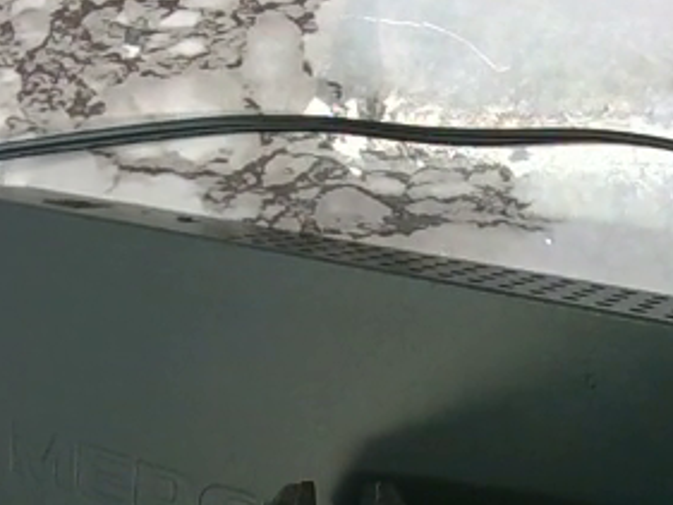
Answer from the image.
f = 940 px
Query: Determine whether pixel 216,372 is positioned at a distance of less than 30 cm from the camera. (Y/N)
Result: Y
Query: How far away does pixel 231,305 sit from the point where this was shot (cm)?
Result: 15.8 cm
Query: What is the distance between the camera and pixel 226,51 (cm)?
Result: 18.7 cm
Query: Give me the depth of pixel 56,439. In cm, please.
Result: 18.1 cm
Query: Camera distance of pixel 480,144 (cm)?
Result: 16.2 cm
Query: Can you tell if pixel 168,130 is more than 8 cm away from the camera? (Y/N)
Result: Y
